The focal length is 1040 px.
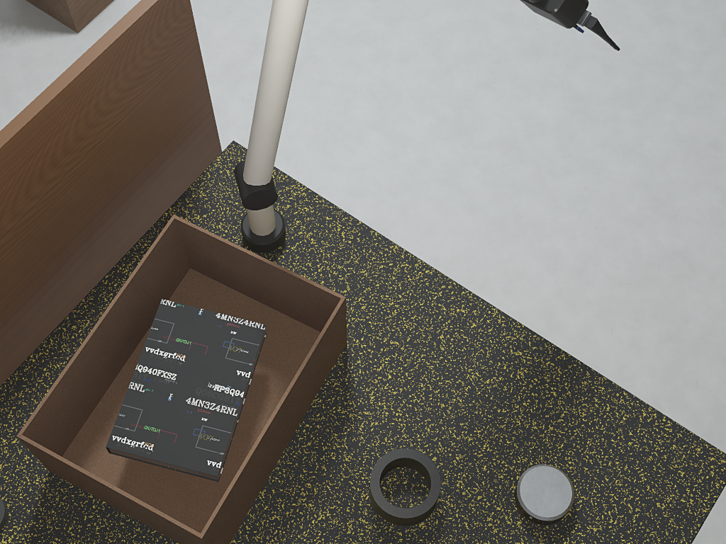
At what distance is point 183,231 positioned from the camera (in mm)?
1621

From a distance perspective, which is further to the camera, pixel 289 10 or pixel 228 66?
pixel 228 66

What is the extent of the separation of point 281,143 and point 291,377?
3.601ft

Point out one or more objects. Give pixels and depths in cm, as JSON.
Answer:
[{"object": "can", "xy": [544, 494], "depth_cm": 153.8}]

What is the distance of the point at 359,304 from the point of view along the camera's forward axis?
171.7 cm

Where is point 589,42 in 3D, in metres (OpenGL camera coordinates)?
(0.604, 0.612, -2.780)

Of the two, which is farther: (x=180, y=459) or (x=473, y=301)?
(x=473, y=301)

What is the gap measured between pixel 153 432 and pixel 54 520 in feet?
0.700

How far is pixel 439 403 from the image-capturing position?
64.52 inches

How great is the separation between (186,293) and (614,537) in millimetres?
775

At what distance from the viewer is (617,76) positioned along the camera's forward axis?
2730 mm

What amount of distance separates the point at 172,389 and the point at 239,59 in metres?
1.419

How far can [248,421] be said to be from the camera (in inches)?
63.84

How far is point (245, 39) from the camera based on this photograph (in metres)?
2.782

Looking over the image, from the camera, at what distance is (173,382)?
60.78 inches

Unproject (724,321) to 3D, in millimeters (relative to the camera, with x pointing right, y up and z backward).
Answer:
(837, -116, -2410)

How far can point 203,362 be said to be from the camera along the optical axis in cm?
156.0
